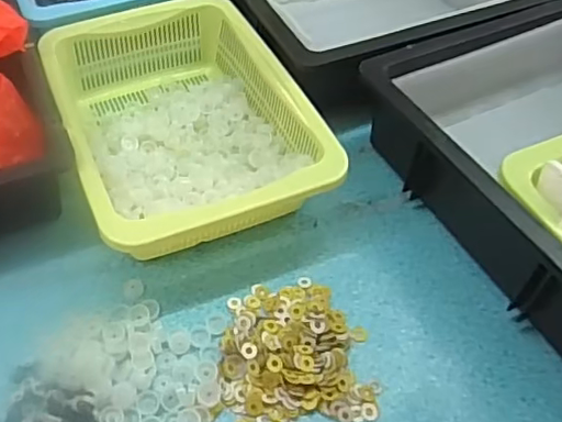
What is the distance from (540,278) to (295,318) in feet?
0.57

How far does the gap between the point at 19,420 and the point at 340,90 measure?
0.41 metres

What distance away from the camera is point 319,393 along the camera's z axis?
464 mm

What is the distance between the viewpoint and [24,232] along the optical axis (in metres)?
0.53

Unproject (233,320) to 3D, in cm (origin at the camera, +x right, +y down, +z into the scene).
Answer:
(-3.9, 8.3, 49.5)

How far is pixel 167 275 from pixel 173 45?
0.27 metres

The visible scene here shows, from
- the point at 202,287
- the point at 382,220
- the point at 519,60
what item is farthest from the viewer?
the point at 519,60

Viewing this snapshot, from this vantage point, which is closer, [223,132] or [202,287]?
[202,287]

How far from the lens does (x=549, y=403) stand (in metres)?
0.49

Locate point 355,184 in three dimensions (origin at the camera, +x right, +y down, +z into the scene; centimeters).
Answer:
(6.7, -2.7, 60.1)

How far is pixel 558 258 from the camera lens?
0.45m

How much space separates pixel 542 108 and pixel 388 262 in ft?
0.82

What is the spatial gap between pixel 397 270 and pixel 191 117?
23.6 centimetres

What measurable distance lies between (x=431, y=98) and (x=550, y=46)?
0.17 metres

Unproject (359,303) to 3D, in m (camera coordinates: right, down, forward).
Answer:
(0.059, 0.071, 0.521)

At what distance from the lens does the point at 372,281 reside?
1.756 feet

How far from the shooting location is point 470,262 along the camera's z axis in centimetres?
55.8

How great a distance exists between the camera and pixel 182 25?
64.5cm

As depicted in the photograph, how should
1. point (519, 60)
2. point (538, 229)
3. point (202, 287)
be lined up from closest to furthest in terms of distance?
point (538, 229) → point (202, 287) → point (519, 60)

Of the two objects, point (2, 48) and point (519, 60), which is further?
point (519, 60)

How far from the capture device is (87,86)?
0.63 metres

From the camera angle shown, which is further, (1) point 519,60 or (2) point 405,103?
(1) point 519,60

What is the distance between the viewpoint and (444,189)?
0.56 m
